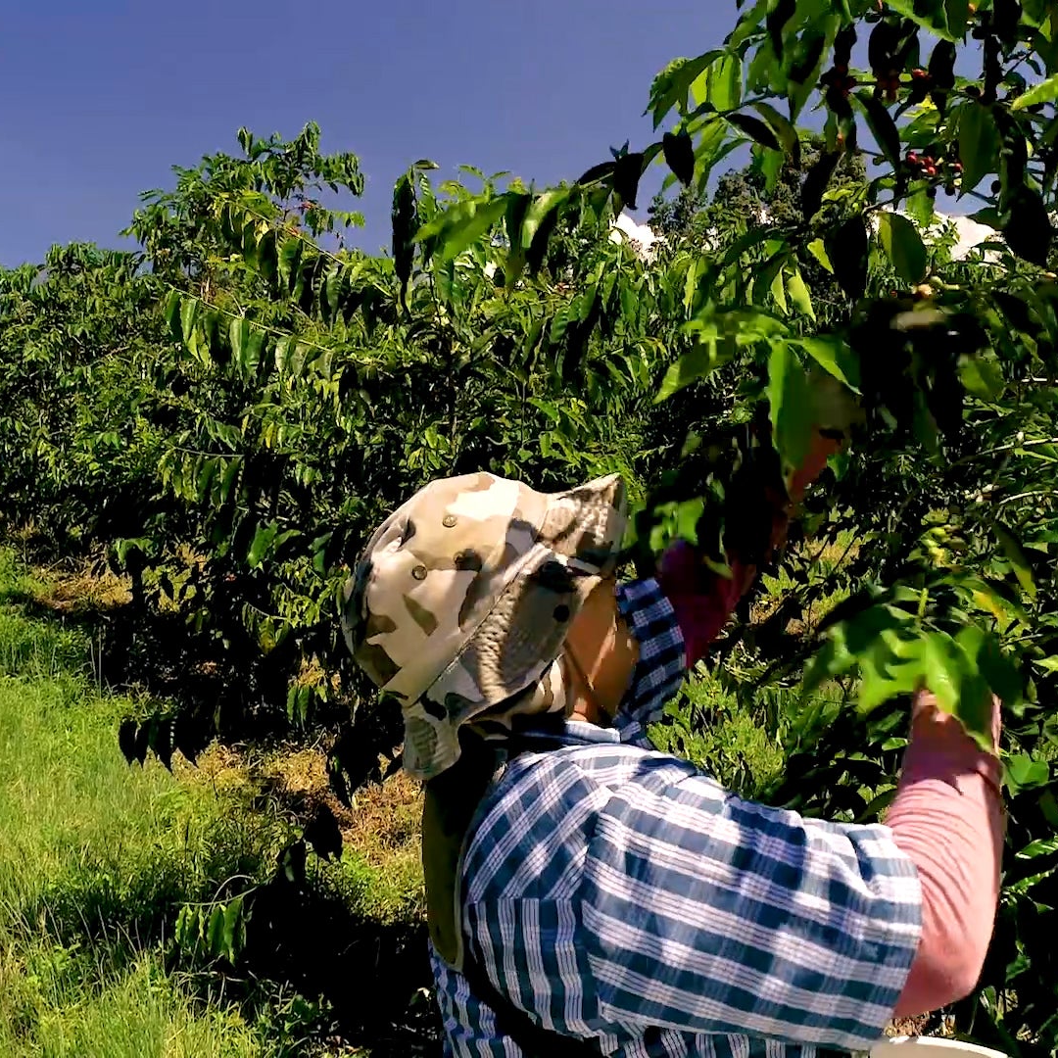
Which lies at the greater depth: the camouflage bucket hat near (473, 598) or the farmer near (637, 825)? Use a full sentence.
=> In this photo, of the camouflage bucket hat near (473, 598) and the farmer near (637, 825), the more distant one is the camouflage bucket hat.
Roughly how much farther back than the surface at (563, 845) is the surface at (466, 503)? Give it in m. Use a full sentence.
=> Compared with the surface at (563, 845), the surface at (466, 503) is farther from the lens by 0.193 meters.
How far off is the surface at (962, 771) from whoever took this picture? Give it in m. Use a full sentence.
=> Along the camera's viewing axis, the surface at (962, 771) is 0.994 meters out.
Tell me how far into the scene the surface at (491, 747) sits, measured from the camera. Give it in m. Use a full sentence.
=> From the look of it, the surface at (491, 747) is 1.154 meters from the camera.
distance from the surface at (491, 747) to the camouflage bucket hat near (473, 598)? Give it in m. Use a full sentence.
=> From the surface at (491, 747) to the camouflage bucket hat near (473, 598) it is 0.141 meters.
